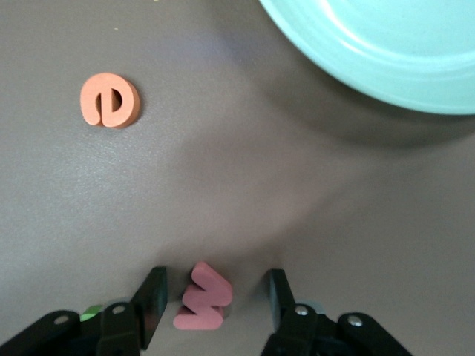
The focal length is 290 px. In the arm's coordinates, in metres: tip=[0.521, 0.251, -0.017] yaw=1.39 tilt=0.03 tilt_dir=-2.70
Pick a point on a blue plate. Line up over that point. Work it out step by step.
Blue plate: pixel (404, 52)
Where the gripper would land: (220, 283)
Offset right in the image ~ 0.090 m
Offset up in the image ~ 0.120 m
Image right, in the arm's axes = (cos(yaw), sin(yaw)) = (cos(1.39), sin(1.39)) = (0.180, 0.984)
Image up, in the arm's axes = (-sin(yaw), cos(yaw)) = (-0.984, 0.180)
Move = offset right * image right + offset up * image up = 0.090 * (0.180, 0.984) + 0.120 * (-0.984, 0.180) = (-0.102, 0.110) m
New position = tip + move = (0.521, 0.251) + (-0.102, 0.110) = (0.419, 0.361) m
Distance to move = sqrt((-0.102)**2 + 0.110**2) = 0.150 m
Lined up to begin with (within 0.02 m)? 0.150 >= 0.02, so no
